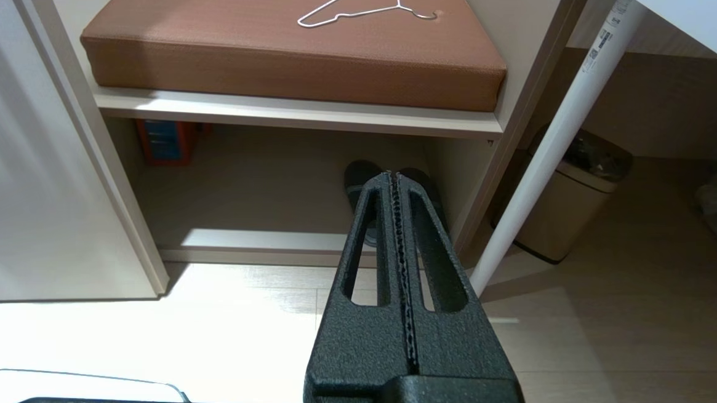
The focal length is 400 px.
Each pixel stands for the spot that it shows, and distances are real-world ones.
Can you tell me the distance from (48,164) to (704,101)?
1674 millimetres

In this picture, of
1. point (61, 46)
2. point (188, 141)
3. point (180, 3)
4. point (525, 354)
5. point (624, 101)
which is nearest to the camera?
point (61, 46)

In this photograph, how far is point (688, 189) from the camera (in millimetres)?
1265

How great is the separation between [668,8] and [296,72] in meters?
0.478

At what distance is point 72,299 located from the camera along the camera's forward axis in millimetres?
808

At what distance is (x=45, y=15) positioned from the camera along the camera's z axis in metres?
0.453

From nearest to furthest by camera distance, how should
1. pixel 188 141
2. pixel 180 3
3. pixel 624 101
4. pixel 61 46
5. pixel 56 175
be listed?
pixel 61 46, pixel 56 175, pixel 180 3, pixel 188 141, pixel 624 101

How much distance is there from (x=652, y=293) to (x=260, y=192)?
1.016 metres

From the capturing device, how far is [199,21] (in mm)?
642

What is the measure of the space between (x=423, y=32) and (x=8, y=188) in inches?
28.29

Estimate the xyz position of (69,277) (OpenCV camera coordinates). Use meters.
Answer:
(-0.572, 0.149, 0.758)

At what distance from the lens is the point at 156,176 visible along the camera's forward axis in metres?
1.003

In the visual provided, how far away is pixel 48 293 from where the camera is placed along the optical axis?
791mm

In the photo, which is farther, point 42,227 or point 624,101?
point 624,101

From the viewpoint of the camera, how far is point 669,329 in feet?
3.014

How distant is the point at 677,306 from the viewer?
96.6 cm

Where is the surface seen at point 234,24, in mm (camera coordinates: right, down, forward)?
(-205, -292, 649)

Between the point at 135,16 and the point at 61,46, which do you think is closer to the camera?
the point at 61,46

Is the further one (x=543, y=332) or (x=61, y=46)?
(x=543, y=332)

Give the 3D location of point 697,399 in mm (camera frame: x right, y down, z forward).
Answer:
(703, 410, 816)

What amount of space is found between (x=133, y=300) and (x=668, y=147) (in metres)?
1.690

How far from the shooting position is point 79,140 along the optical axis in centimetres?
54.7

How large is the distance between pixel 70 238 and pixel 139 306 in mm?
221
